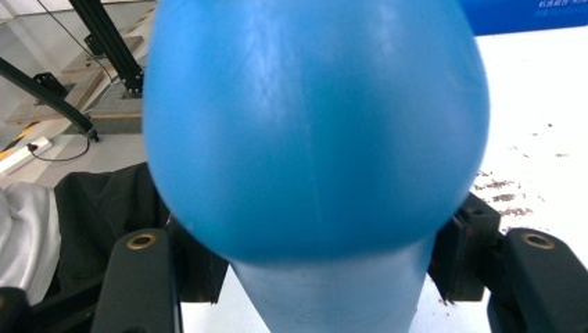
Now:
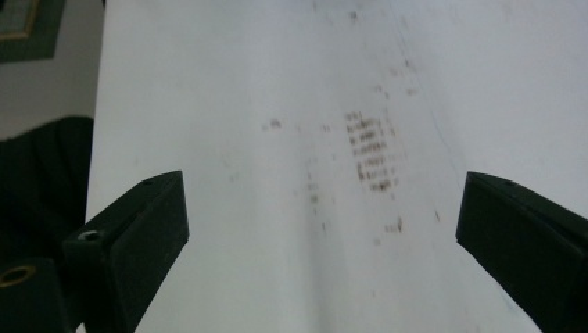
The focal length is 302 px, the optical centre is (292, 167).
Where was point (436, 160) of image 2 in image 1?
out of view
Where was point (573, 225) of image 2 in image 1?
on the gripper
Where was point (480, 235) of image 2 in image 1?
on the gripper
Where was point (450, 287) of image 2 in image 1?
out of view
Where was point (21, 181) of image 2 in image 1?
[116, 206]
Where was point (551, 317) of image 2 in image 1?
on the gripper
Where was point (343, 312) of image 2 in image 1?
out of view
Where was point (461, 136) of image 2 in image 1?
out of view
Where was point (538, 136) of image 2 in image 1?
out of view
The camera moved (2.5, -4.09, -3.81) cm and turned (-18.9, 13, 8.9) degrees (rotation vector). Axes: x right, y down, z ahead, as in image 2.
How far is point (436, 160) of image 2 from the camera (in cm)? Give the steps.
Same point in image 1: out of view, so can't triangulate
Estimated depth ≈ 24.5 cm
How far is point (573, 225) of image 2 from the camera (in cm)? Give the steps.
Same point in image 1: it moves with the camera, so can't triangulate
Estimated depth ≈ 6.5 cm
